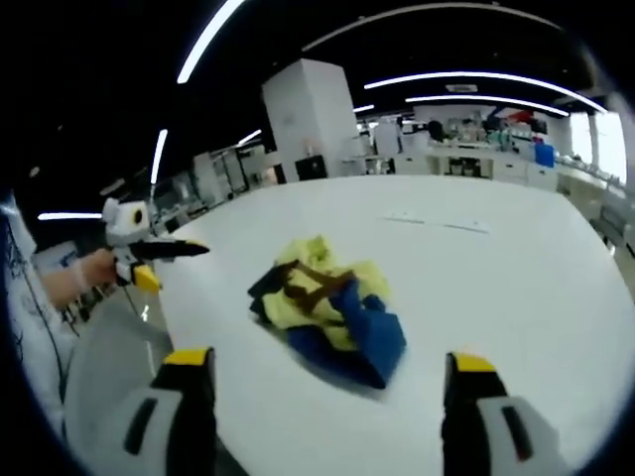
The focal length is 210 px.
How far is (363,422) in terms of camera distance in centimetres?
15.2

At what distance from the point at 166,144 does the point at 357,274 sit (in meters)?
5.844

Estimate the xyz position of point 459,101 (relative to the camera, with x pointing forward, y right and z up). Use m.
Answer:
(3.821, 3.775, 4.364)

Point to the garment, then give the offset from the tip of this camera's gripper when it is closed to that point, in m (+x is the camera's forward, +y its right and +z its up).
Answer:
[332, 307], offset (0.087, -0.005, 0.000)

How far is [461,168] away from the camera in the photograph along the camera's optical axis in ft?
11.434

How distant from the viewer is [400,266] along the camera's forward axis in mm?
359

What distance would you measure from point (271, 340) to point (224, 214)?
1160 mm

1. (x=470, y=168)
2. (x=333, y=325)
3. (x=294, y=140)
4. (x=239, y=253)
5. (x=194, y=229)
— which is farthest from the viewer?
(x=470, y=168)

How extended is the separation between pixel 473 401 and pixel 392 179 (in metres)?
1.036

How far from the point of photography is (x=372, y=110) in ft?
16.654

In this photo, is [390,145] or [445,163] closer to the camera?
[390,145]

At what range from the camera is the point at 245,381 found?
0.221 m

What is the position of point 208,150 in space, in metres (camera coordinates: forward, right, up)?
(4.789, -3.385, 3.028)

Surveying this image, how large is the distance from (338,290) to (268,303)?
121mm

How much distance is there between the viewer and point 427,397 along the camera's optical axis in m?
0.155

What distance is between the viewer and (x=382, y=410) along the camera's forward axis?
15.9cm

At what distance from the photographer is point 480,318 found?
0.699 feet

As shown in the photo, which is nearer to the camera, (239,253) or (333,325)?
(333,325)
